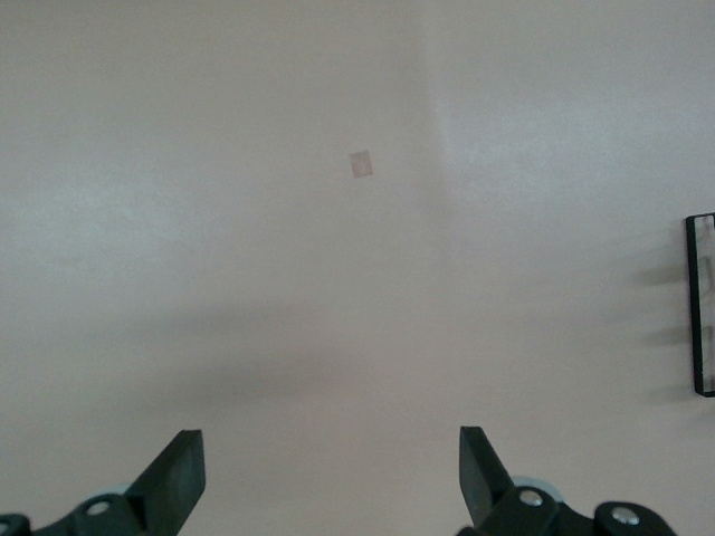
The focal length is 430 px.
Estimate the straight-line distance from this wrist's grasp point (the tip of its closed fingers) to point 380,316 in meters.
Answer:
0.375

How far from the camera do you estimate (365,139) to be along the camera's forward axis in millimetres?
516

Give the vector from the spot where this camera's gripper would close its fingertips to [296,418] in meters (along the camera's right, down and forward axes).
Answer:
(-0.072, 0.124, 0.389)

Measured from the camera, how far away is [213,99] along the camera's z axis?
516 mm

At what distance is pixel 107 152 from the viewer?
52.6 cm

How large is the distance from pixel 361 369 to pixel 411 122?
30.7 centimetres

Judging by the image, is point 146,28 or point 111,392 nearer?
point 146,28

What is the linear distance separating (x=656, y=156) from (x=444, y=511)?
513 mm

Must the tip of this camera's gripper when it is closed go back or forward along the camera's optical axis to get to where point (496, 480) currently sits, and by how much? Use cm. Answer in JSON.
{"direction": "back", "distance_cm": 5.0}

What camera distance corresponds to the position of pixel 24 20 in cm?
51.2

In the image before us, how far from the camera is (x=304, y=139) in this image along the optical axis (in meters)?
0.518

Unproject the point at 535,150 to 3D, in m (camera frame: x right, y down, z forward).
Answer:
(0.208, -0.146, 0.512)

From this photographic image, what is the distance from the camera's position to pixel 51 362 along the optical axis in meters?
0.554

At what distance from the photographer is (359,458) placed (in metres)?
0.556

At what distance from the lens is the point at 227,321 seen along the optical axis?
1.781 feet

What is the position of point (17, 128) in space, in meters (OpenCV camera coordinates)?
(-0.420, -0.176, 0.525)

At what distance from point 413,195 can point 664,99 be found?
31.2cm

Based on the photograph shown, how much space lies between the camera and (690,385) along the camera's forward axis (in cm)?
53.5

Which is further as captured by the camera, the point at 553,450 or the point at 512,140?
the point at 553,450

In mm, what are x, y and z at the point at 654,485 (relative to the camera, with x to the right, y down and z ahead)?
(375, 272, 550)

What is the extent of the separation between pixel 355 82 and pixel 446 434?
44.9 centimetres

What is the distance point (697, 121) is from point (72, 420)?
86.0cm

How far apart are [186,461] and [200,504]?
0.522 metres

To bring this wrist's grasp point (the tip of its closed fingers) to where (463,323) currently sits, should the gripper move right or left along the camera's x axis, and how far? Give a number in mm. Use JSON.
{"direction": "right", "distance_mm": 136}

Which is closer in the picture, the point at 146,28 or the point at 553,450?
the point at 146,28
